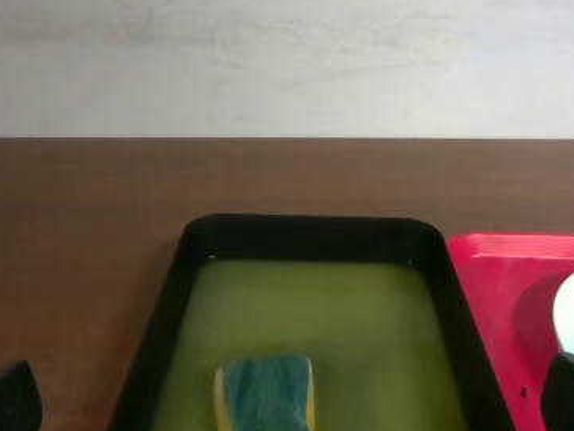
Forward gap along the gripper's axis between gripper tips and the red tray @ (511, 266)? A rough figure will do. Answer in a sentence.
The approach depth from the fingertips to the red tray is about 27 centimeters.

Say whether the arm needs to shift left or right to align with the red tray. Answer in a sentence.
In the photo, the red tray is found to the right of the gripper.

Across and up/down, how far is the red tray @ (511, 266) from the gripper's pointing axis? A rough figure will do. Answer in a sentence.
The in-plane displacement from the gripper axis to the red tray @ (511, 266) amounts to 17 centimeters right and 15 centimeters down.

